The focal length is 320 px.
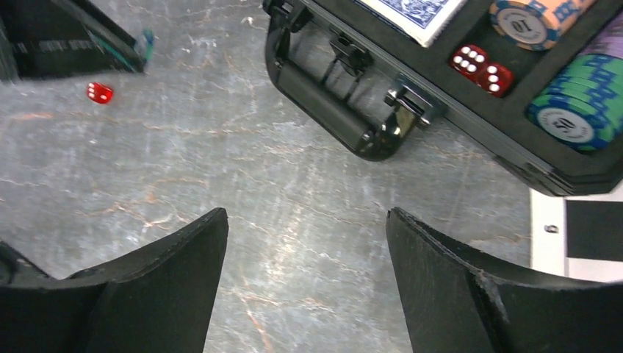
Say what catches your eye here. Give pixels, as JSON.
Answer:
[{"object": "blue-backed deck", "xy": [411, 9]}]

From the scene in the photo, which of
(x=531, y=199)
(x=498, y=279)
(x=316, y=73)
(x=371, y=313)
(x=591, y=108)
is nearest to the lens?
(x=498, y=279)

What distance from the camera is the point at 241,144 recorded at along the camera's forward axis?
11.34 inches

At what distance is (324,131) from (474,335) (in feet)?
0.68

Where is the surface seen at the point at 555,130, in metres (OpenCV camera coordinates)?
(0.137, -0.026, 0.175)

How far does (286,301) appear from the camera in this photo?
26.3 cm

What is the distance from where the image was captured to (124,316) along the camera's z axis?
6.6 cm

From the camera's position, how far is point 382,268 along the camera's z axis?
240 mm

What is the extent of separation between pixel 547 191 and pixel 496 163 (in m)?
0.04

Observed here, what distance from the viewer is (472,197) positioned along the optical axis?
224 mm

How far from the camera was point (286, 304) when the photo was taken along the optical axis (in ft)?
0.86

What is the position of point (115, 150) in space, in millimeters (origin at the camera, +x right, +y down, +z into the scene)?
(-208, -29, 338)

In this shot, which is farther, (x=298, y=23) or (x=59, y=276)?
(x=59, y=276)

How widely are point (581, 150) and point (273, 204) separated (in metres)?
0.21

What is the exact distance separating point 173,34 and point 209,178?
0.16 metres

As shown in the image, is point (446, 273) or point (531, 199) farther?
point (531, 199)

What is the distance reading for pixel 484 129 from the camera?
17.8cm

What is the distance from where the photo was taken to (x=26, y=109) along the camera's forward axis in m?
0.39
